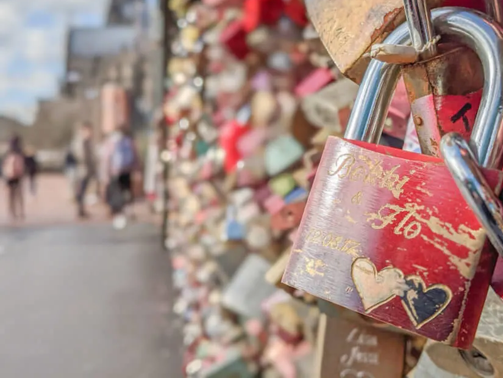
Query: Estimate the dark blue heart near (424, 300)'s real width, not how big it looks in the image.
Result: 1 centimetre
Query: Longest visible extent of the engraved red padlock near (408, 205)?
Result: 7 centimetres
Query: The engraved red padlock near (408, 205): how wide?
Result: 4 centimetres
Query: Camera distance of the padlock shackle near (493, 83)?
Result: 18 centimetres
